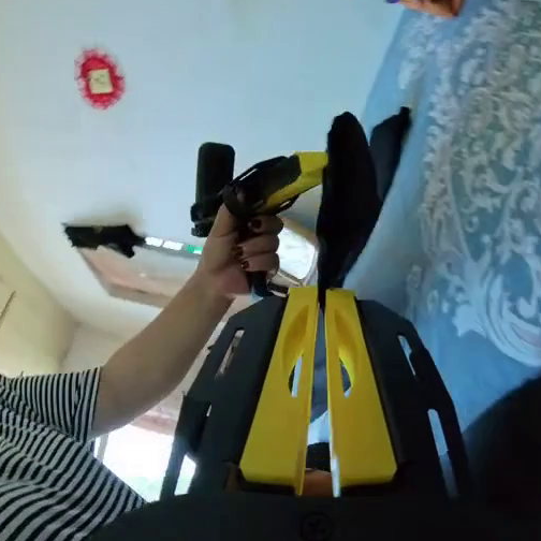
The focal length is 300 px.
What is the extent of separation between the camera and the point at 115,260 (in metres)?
1.982

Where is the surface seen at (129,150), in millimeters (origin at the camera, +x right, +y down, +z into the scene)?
(-612, -511, 1191)

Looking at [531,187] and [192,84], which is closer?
[531,187]

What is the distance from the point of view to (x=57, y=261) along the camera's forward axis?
2.186 metres

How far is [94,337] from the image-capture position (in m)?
3.319

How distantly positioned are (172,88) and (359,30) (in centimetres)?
62.9

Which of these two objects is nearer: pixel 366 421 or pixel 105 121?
pixel 366 421

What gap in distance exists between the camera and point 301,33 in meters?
0.716

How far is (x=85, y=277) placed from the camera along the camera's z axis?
2.308 meters

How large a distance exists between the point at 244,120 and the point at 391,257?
0.814 m

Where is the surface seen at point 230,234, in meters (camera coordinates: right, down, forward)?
(-0.041, -0.036, 0.304)

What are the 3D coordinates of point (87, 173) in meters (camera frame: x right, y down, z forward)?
(-0.911, -0.484, 1.336)

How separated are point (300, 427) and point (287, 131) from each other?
105.9 cm

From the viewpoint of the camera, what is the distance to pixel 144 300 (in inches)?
97.02

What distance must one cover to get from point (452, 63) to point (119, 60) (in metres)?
1.058

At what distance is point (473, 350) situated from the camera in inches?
6.68

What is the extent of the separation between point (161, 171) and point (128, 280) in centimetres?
130.1

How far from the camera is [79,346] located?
325.0 centimetres

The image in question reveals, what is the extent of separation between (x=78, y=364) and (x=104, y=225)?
7.779 feet

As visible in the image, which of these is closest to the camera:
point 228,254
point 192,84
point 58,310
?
point 228,254

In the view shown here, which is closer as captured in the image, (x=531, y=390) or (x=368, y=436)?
(x=368, y=436)

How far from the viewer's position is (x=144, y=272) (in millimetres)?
2039

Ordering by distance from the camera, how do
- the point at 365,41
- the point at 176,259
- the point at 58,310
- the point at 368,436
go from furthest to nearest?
the point at 58,310
the point at 176,259
the point at 365,41
the point at 368,436
